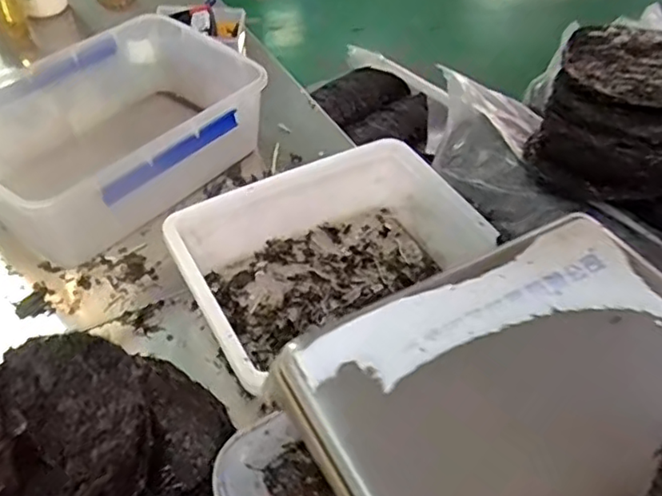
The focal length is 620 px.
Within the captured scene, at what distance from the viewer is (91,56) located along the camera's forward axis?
3.309ft

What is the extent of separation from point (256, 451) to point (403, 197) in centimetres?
45.5

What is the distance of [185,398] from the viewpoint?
2.157ft

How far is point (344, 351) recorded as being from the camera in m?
0.463

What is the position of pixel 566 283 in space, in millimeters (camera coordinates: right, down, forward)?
(195, 29, 516)

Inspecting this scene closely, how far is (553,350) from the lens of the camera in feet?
1.581

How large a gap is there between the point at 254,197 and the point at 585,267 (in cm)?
46.0

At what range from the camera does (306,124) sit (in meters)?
1.108

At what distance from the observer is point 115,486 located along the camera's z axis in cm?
50.1

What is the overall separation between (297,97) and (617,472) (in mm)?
858

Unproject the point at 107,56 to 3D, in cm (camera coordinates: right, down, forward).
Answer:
(-37.5, -32.2, 103.1)

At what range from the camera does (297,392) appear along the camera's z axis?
1.463ft

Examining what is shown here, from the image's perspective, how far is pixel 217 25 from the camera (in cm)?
121.4

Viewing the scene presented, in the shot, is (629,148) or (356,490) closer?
(356,490)

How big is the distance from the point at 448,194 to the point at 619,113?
230mm

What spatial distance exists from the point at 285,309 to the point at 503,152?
1.158 feet

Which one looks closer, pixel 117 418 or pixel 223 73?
pixel 117 418

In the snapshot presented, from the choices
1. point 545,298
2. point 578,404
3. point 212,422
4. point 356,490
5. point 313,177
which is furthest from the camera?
point 313,177

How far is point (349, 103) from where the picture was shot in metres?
2.028

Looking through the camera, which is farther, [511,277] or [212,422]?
[212,422]

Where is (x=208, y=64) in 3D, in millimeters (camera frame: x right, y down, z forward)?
(-207, -311, 1040)

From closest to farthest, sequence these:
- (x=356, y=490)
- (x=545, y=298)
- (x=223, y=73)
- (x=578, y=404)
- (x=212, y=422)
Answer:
1. (x=356, y=490)
2. (x=578, y=404)
3. (x=545, y=298)
4. (x=212, y=422)
5. (x=223, y=73)

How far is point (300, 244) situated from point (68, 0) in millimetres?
862
